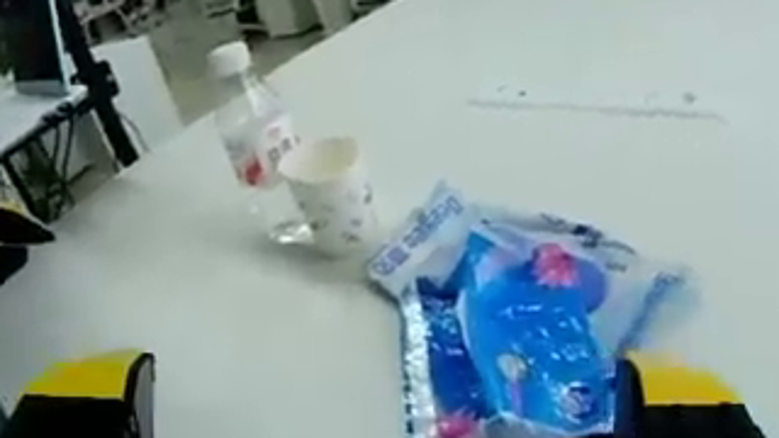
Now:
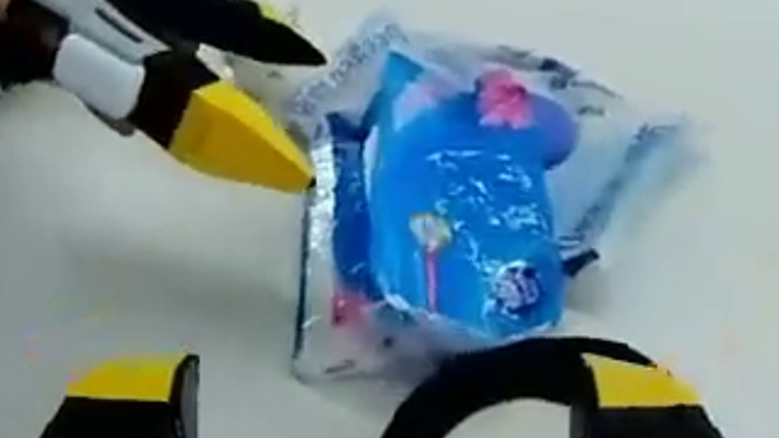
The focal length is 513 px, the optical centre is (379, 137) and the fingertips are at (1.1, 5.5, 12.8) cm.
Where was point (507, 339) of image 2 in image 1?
[575, 434]
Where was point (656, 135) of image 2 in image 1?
[667, 282]
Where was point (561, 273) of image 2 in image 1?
[606, 389]
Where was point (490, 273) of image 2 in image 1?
[557, 393]
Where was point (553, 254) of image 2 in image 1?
[600, 376]
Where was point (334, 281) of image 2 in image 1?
[435, 406]
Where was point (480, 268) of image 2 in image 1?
[550, 390]
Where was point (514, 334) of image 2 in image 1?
[580, 431]
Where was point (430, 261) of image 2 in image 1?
[515, 388]
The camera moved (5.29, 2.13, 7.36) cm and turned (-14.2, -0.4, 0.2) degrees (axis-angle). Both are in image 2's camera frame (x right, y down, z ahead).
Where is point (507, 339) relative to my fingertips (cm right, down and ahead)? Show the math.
Match in image 1: (575, 434)
Lens distortion: too large to triangulate
Depth ≈ 15.3 cm
Right of the camera ≈ 4.1 cm
Down from the camera ≈ 6.5 cm
Offset = (right, down, depth) - fingertips = (4.1, 6.5, 15.3) - (1.1, 5.5, 12.8) = (3.0, 1.0, 2.5) cm
Between the fingers? no
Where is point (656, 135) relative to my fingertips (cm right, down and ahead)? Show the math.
Match in image 1: (667, 282)
Lens distortion: too large to triangulate
Depth ≈ 21.2 cm
Right of the camera ≈ 12.8 cm
Down from the camera ≈ -0.1 cm
Offset = (right, down, depth) - fingertips = (12.8, -0.1, 21.2) - (1.1, 5.5, 12.8) = (11.7, -5.6, 8.4) cm
Between the fingers? no
